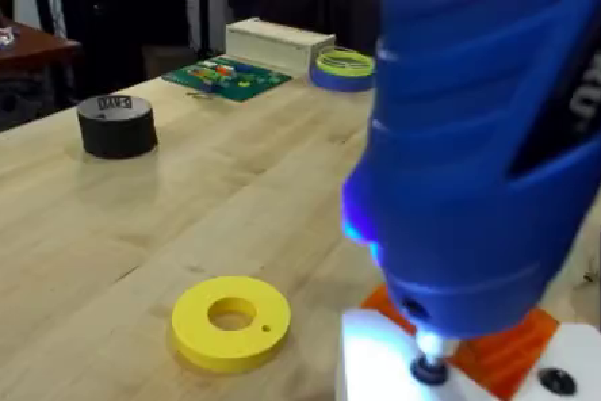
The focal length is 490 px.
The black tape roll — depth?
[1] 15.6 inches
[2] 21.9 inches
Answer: 2
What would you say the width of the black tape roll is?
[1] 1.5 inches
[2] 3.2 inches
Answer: 2
